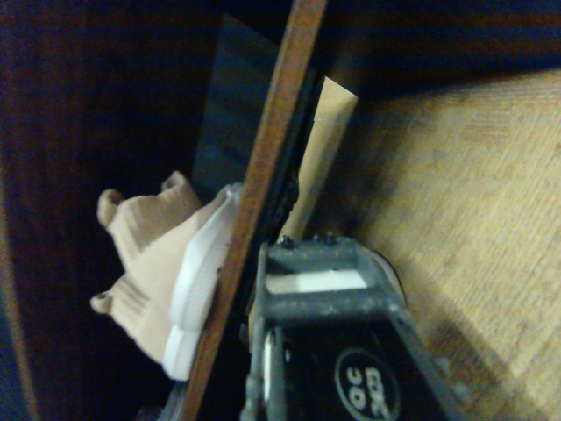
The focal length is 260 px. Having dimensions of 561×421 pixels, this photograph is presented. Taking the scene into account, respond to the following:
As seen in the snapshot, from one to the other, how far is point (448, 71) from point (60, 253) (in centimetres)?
27.9

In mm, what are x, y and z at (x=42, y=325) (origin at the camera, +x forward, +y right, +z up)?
(180, -158, -94)

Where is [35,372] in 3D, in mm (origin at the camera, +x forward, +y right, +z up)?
(184, -169, -131)

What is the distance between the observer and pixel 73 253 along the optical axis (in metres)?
0.187

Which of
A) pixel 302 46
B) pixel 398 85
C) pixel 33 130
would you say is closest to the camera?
pixel 302 46

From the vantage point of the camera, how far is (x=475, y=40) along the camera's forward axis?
12.0 cm

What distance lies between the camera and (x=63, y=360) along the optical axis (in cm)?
20.7

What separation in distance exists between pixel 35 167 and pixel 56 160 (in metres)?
0.012

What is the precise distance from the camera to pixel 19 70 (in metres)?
0.127

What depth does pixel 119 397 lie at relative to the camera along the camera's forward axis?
0.295 meters

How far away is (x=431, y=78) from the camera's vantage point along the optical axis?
0.567 ft

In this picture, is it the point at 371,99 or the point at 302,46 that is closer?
the point at 302,46

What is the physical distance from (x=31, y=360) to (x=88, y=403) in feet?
0.392

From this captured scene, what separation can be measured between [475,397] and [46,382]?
0.281 m

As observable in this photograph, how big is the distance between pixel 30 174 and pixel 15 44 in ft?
0.221

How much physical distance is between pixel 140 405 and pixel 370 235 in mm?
333

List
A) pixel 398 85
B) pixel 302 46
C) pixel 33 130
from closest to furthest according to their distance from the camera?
pixel 302 46 < pixel 33 130 < pixel 398 85

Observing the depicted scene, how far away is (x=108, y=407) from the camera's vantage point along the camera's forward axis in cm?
28.2

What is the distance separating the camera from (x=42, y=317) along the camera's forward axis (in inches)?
7.00

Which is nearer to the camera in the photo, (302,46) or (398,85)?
(302,46)

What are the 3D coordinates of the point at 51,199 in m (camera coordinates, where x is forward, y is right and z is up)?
(0.161, -0.135, -0.004)

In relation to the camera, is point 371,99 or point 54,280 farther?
point 371,99

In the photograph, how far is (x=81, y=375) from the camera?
0.236m
